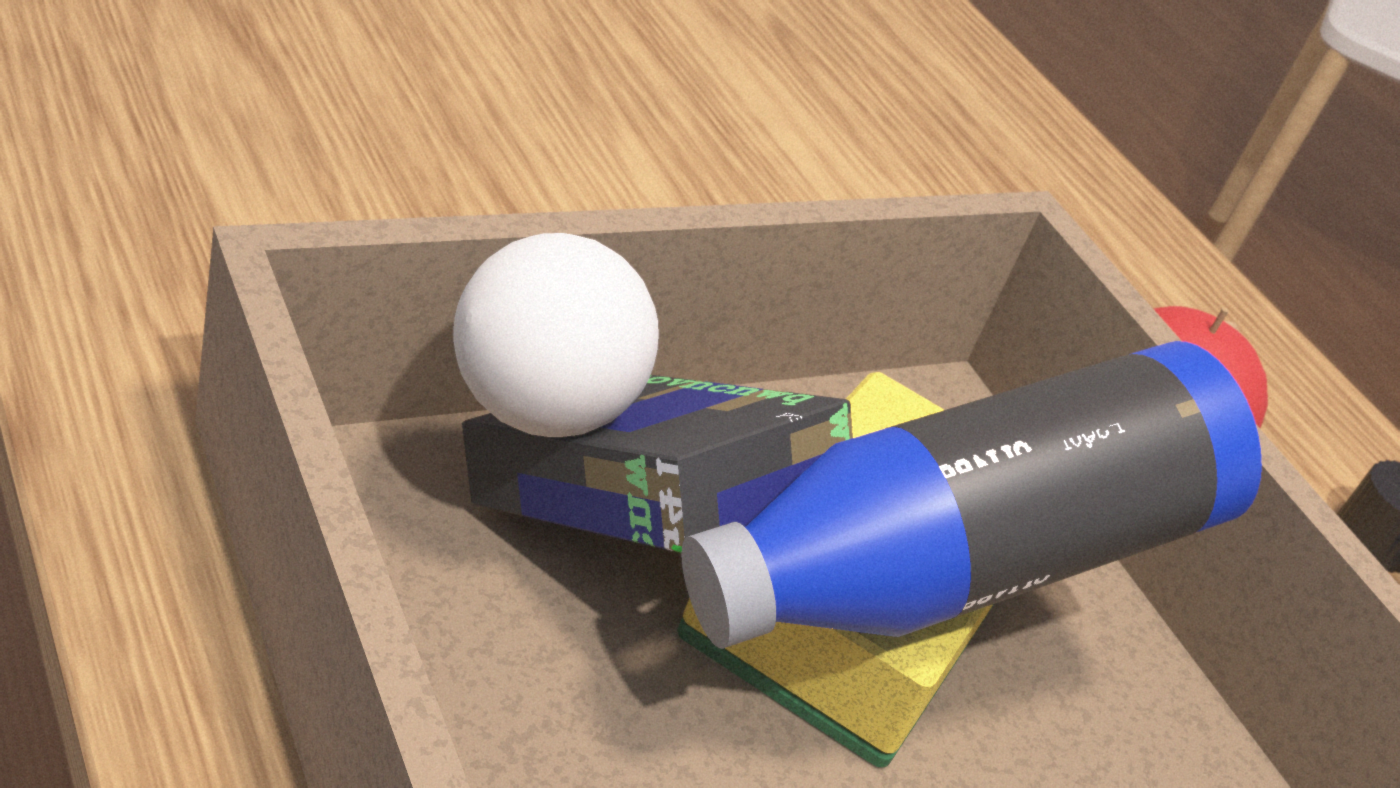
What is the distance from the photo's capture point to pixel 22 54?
62.1 centimetres

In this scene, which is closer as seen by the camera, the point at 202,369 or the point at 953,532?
the point at 953,532

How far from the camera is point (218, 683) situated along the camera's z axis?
1.427ft

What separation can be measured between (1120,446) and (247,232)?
0.809 ft

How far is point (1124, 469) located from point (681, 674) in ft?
0.46

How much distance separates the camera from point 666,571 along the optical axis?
50.5 centimetres

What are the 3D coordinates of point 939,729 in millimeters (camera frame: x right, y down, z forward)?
(71, 100, 486)

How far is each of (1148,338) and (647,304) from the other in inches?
7.48

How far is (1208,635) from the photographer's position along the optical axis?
0.53 metres

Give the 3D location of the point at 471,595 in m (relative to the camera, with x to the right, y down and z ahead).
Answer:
(-0.067, 0.059, 0.477)

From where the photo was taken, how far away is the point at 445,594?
1.557 feet

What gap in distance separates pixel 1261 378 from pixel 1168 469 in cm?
17.0

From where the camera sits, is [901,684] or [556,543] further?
[556,543]

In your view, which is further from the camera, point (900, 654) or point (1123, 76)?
point (1123, 76)

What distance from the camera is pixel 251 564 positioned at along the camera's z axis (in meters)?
0.45

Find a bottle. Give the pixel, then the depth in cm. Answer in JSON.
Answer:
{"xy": [987, 501], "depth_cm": 41.7}

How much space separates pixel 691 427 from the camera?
45.6cm

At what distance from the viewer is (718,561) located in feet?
1.34
